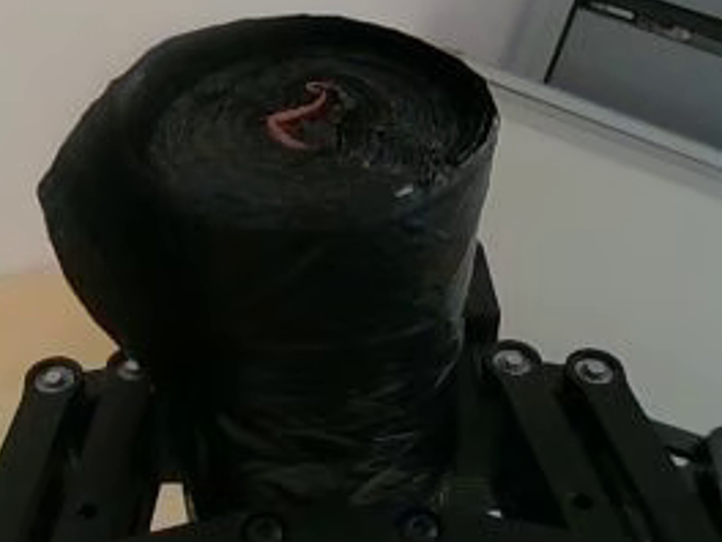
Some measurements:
Depth-wise, how much farther is the point at (663, 220) than the point at (99, 228), in mm?
Answer: 783
Let me know the depth of the point at (233, 313). In mm, please.
Answer: 127
depth from camera for the point at (110, 461)
In mm, please.
Answer: 141
Please tell me the depth of the point at (542, 192) as seen from the camera. In mm, please.
Answer: 945
Can you tell how far the point at (15, 102) is from the camera, in mm?
Answer: 498
